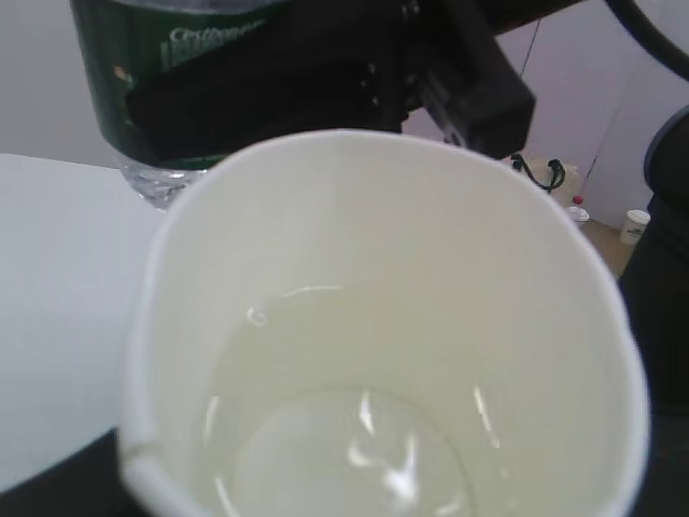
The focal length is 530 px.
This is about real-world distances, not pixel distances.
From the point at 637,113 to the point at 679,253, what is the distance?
2.009m

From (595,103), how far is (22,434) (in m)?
2.142

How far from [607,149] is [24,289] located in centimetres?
217.4

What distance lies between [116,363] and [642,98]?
7.077 feet

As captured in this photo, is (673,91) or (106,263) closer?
(106,263)

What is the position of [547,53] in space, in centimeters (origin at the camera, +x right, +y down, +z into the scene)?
(72.3, -66.9, 190.5)

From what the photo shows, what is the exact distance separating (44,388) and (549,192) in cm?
208.6

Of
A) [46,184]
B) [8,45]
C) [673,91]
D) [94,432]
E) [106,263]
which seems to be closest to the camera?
[94,432]

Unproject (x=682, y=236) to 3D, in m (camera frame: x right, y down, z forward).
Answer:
(0.180, -0.002, 0.285)

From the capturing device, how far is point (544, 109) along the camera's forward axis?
79.30 inches

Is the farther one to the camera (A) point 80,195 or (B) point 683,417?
(A) point 80,195

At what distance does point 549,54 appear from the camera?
1.907 m

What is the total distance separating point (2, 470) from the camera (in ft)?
0.804

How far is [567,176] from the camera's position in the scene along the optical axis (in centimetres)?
211.0

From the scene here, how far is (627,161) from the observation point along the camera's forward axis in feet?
6.914

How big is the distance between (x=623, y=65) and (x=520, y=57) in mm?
372

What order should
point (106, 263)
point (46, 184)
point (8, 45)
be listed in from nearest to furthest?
1. point (106, 263)
2. point (46, 184)
3. point (8, 45)

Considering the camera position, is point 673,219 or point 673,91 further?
point 673,91

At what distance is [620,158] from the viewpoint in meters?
2.107

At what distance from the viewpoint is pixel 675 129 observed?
0.943 feet

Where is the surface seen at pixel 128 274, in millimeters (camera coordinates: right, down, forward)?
(-152, 23, 374)

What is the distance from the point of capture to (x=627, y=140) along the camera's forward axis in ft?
6.775

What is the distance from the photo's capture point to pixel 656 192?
0.995ft
